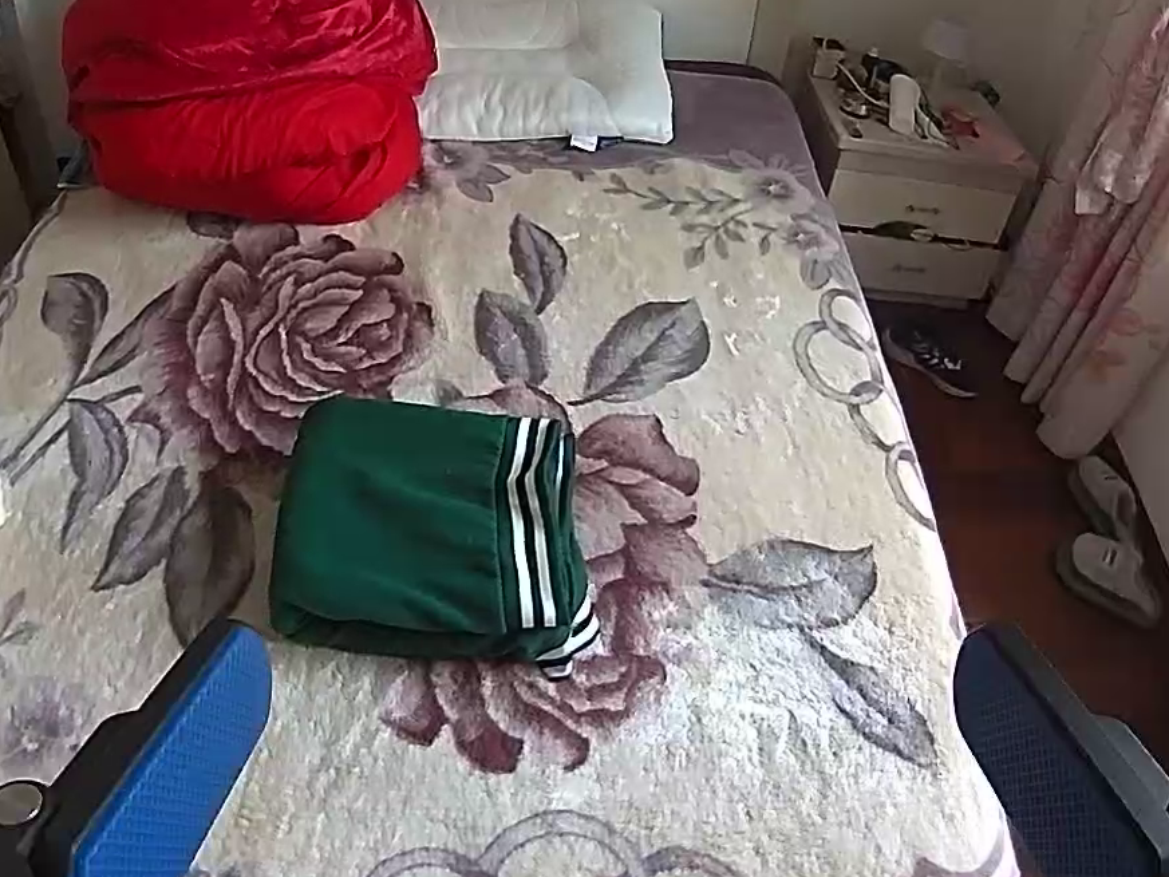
1. Does dragging the red garment @ (248, 70) leftward take it away from the middle of the image?
Yes
2. Hit the red garment @ (248, 70) sideways toward the nearest side edge of the frame. Which way is that, right or left?
Left
